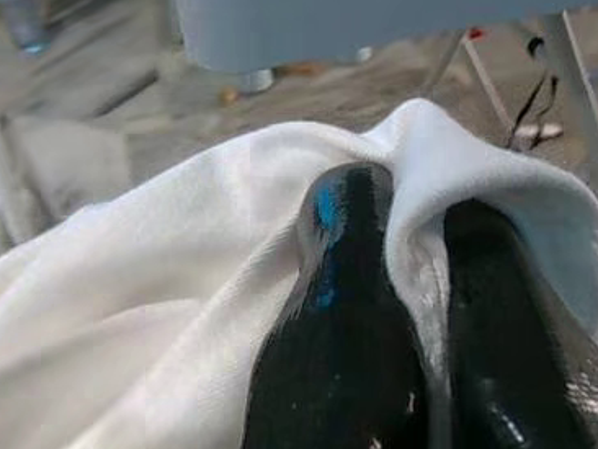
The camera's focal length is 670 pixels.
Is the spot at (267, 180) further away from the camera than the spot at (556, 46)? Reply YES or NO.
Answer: NO
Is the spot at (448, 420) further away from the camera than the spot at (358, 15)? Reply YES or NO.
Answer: NO
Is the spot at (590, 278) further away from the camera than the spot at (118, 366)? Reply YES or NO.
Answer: NO
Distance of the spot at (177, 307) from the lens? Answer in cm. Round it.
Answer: 11
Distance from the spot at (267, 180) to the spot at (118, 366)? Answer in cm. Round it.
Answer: 4
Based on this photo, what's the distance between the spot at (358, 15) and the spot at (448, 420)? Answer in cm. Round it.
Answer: 20
